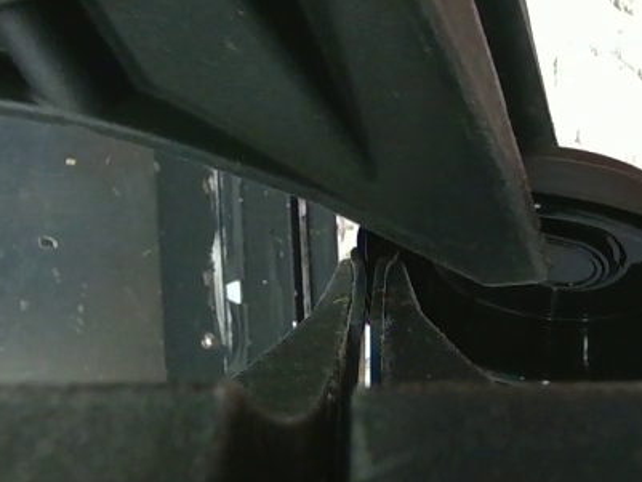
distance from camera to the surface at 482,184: 97 mm
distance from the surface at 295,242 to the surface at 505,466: 406 mm
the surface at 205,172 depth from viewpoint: 471 mm
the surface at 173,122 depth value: 102 mm
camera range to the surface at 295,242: 436 mm
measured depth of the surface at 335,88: 92 mm
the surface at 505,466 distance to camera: 31 mm
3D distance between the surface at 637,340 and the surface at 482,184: 91 mm
